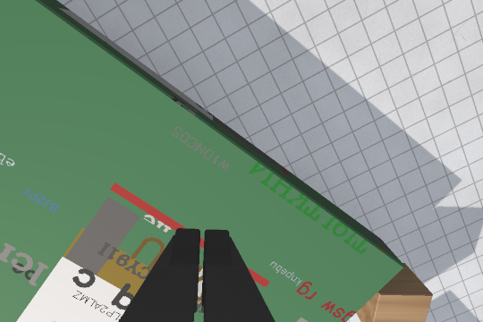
Question: Operator question: is the block at <398, 300> to the gripper's left in this view?
[A] Yes
[B] No
Answer: [B] No

Question: How far is it, along the gripper's heading, from the fingertips to the block at <398, 300>?
[A] 0.02 m
[B] 0.04 m
Answer: [B] 0.04 m

Question: Given the gripper's current pointing direction, how far ahead of the fingertips is the box at <105, 182>?
[A] 0.02 m
[B] 0.05 m
Answer: [B] 0.05 m

